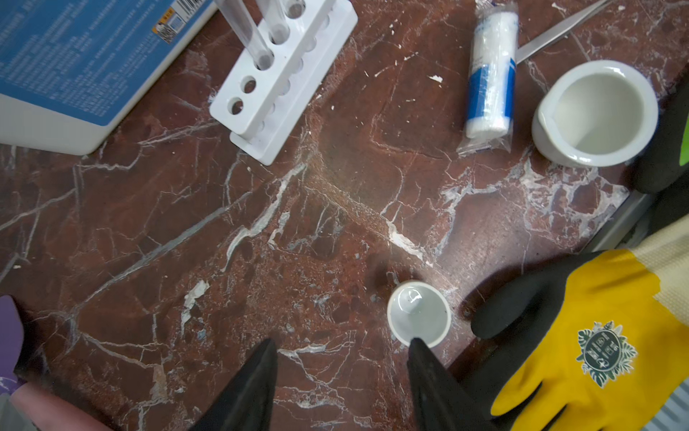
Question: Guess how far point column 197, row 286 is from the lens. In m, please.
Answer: 0.24 metres.

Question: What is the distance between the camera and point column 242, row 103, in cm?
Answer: 19 centimetres.

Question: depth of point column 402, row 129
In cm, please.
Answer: 22 centimetres.

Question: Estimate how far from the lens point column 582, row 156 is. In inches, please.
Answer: 7 inches.

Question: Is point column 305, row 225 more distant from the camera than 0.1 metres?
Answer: Yes.

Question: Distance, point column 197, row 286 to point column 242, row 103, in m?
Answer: 0.17 metres.

